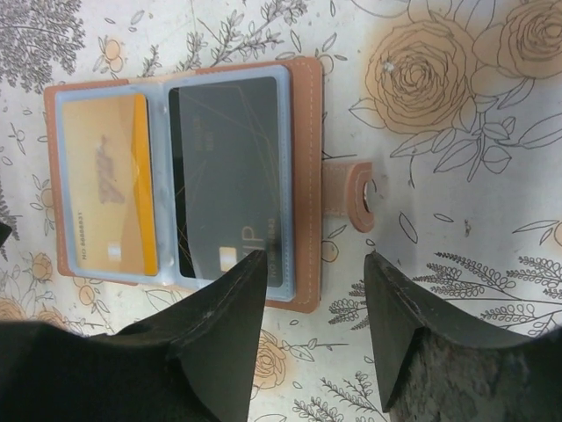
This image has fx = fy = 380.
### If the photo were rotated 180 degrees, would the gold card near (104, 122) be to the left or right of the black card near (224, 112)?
Right

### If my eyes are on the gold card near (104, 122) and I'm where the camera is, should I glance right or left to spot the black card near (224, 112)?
Right

